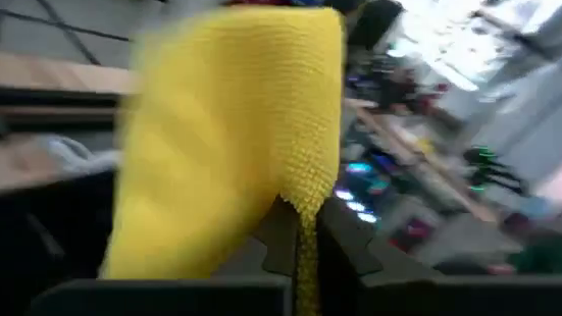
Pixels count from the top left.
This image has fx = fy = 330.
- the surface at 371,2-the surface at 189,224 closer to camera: The surface at 189,224
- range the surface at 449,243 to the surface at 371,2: 68 inches
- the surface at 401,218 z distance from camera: 81 inches
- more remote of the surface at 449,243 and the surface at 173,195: The surface at 449,243
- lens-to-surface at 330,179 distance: 4 inches
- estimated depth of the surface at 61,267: 13 inches
